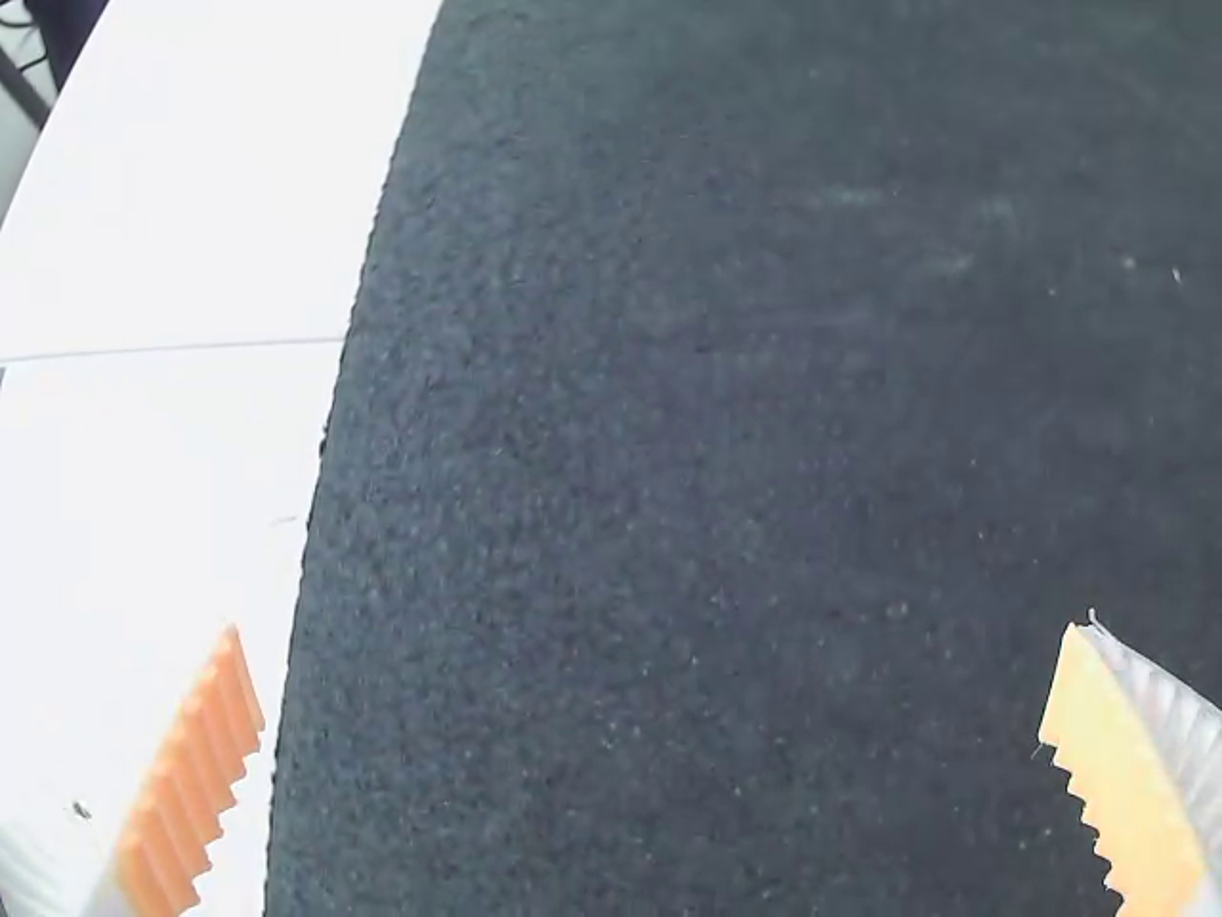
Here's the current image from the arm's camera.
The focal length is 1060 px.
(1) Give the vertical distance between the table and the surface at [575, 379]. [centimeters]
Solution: Relative to the table, the height of the surface at [575, 379] is 1.8 centimetres.
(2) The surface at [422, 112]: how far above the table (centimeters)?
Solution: Relative to the table, the height of the surface at [422, 112] is 1.8 centimetres.
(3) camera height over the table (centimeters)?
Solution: The camera is 33.1 centimetres above the table.
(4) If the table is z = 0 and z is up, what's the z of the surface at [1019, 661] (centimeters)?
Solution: Measured up from the table, the surface at [1019, 661] is at 1.6 centimetres.
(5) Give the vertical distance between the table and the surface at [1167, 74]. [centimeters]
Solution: Measured up from the table, the surface at [1167, 74] is at 2.0 centimetres.
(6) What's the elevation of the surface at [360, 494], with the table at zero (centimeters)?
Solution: Relative to the table, the height of the surface at [360, 494] is 1.7 centimetres.
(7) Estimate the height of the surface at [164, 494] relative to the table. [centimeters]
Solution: The surface at [164, 494] is 0.0 centimetres above the table.
